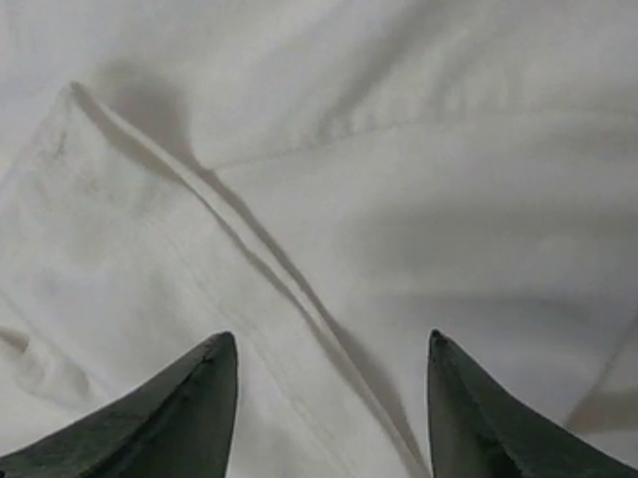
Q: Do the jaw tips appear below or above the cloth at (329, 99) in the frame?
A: below
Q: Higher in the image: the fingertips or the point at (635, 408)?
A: the fingertips
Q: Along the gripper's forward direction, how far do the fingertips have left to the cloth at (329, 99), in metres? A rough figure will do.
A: 0.07
